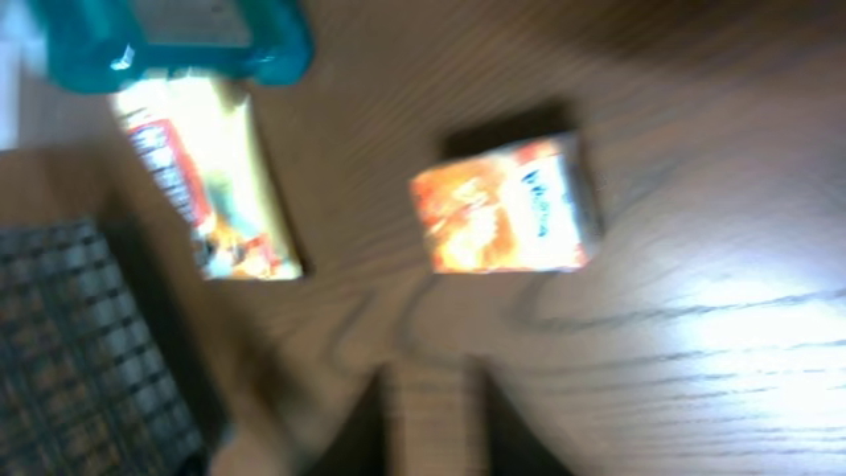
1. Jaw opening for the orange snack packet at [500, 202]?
5.2cm
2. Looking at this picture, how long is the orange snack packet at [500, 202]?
7.4cm
